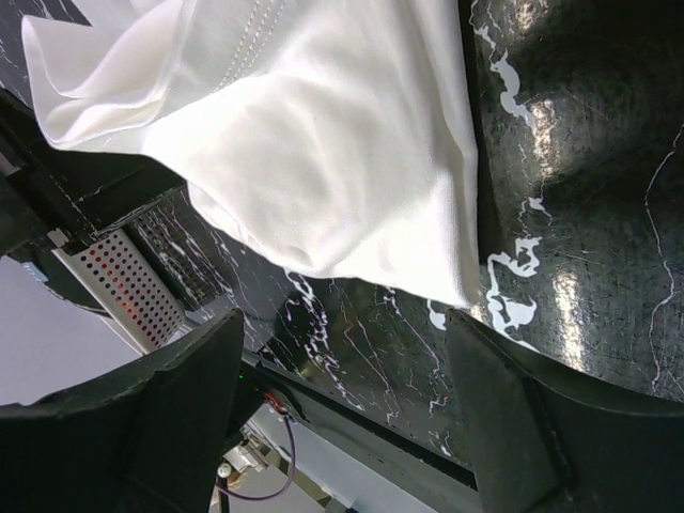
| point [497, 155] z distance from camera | 14.4cm |
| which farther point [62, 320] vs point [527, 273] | point [62, 320] |
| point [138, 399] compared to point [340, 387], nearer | point [138, 399] |
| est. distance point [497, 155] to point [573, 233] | 3.8cm |
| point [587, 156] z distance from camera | 12.5cm |
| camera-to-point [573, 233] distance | 14.4cm |
